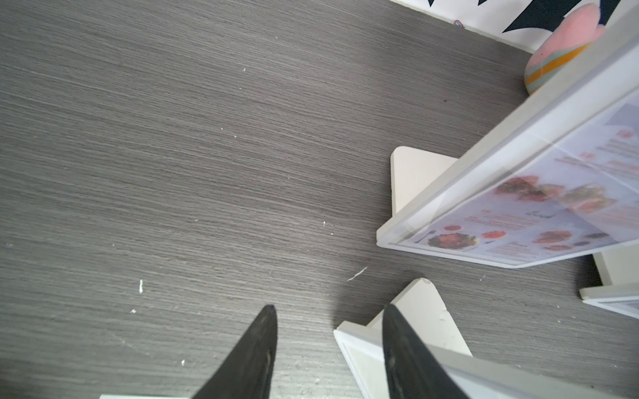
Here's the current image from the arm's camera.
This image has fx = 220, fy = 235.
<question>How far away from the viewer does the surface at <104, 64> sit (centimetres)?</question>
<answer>The depth is 21.6 centimetres.</answer>
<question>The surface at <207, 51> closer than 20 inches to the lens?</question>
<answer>Yes.</answer>
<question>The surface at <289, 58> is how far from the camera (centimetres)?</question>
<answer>Around 25.4 centimetres.</answer>
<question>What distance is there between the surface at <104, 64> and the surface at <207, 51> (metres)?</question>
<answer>About 0.095 metres.</answer>
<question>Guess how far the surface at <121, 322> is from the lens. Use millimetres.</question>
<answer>I'd estimate 175 millimetres.</answer>
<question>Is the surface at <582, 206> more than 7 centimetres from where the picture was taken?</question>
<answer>Yes.</answer>
